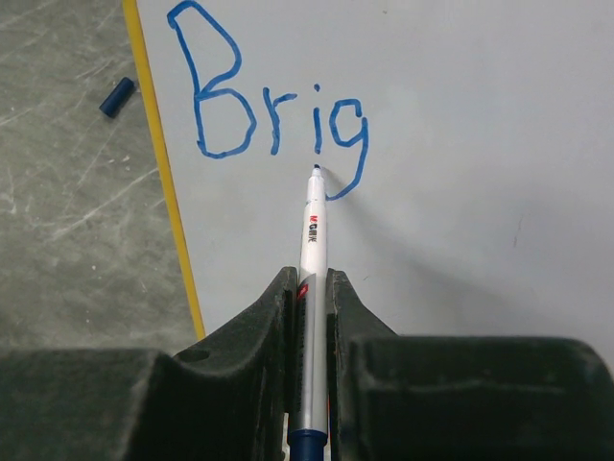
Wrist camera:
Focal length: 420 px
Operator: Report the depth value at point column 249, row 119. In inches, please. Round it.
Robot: approximately 8 in
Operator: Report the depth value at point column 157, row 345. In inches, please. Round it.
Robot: approximately 14 in
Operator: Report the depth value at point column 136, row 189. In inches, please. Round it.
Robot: approximately 15 in
